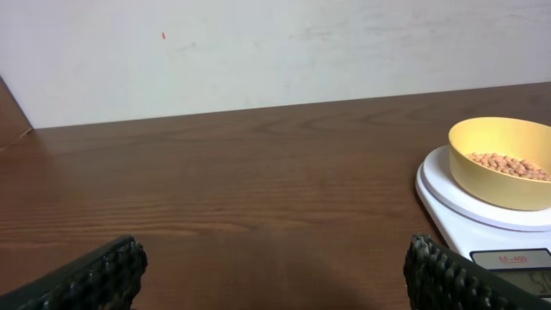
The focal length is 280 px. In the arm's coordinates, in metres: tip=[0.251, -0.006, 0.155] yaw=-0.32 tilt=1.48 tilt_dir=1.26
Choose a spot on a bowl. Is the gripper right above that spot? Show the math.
Bowl: pixel (504, 162)
Where the gripper would land: below the picture
Gap right in the picture ≈ 0.239 m
Gap up in the picture ≈ 0.189 m
Picture right, in the arm's axes = (cos(yaw), sin(yaw)) = (cos(-0.32), sin(-0.32)) = (0.949, -0.315)
Picture up, in the arm's axes = (-sin(yaw), cos(yaw)) = (0.315, 0.949)
Move = gap right × picture right + gap up × picture up = 0.239 × (0.949, -0.315) + 0.189 × (0.315, 0.949) = (0.286, 0.104) m
Goal = tip + move = (0.251, -0.006) + (0.286, 0.104) = (0.537, 0.098) m
Length of the move = √(0.286² + 0.104²) = 0.304 m
Lined up (within 0.02 m)? 0.304 ≥ 0.02, so no
